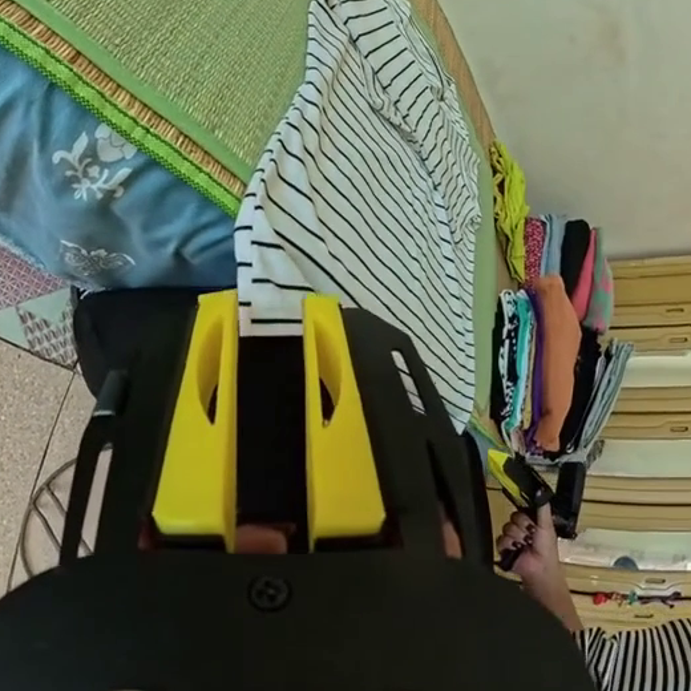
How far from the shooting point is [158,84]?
0.188 meters

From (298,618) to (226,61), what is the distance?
342 mm

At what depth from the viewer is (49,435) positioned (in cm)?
60.4

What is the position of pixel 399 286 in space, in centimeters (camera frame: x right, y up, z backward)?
(7.0, 7.4, -47.4)

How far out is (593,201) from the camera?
4.879ft

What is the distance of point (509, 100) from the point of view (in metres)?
1.139

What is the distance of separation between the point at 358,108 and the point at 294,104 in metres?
0.155

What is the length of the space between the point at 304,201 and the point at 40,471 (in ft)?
2.528

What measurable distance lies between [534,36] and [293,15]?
42.35 inches

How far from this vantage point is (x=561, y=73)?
3.203 feet

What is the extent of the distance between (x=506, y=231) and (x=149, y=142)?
1.152 metres

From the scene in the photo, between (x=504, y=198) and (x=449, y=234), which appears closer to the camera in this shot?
(x=449, y=234)

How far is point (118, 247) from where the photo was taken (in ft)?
1.017

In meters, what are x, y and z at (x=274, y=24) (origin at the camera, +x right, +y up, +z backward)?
(-0.058, 0.331, -0.292)

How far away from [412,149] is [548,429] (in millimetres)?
819

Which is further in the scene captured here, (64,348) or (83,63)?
(64,348)

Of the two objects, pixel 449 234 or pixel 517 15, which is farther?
pixel 517 15

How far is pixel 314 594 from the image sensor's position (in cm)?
5.1

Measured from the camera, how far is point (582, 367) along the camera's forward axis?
1.311 m

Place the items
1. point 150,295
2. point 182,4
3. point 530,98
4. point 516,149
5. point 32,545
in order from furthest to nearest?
point 516,149 > point 530,98 > point 32,545 > point 150,295 > point 182,4

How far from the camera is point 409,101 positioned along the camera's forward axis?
21.73 inches

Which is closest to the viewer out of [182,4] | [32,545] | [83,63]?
[83,63]

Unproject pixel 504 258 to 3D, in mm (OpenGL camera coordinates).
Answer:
(579, 297, -1272)
